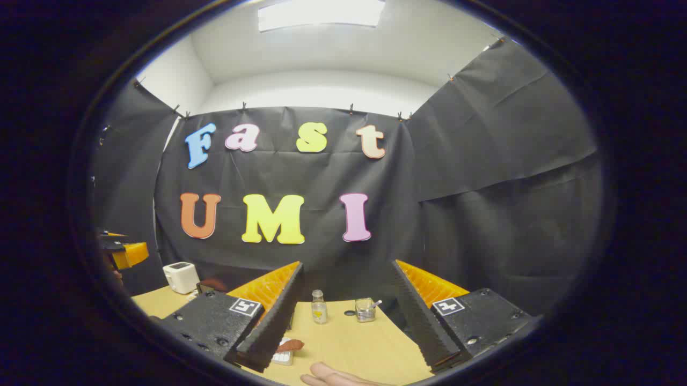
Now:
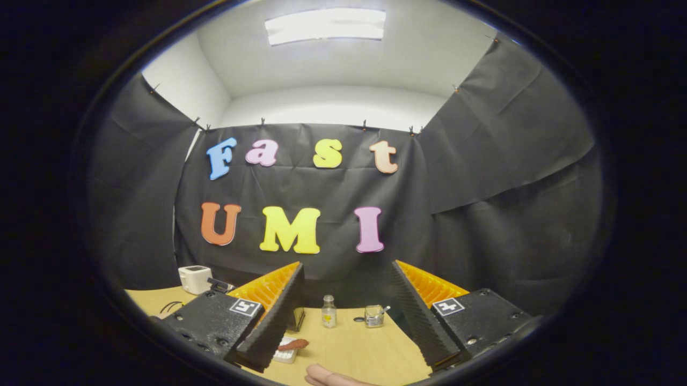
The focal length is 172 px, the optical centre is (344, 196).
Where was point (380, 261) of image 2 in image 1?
[367, 251]
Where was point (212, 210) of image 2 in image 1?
[191, 201]
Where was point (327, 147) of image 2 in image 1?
[312, 131]
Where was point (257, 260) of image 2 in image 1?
[240, 252]
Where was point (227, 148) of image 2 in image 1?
[206, 134]
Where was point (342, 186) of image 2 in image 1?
[327, 172]
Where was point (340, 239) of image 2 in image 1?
[325, 228]
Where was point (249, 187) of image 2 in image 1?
[229, 175]
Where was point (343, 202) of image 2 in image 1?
[328, 189]
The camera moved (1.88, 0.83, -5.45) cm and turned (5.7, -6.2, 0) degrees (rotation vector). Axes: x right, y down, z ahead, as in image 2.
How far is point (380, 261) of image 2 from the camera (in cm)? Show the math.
Match in image 1: (367, 251)
Lens distortion: too large to triangulate
Estimated depth ≈ 96.3 cm
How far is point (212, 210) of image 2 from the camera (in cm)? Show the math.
Match in image 1: (191, 201)
Lens distortion: too large to triangulate
Estimated depth ≈ 89.7 cm
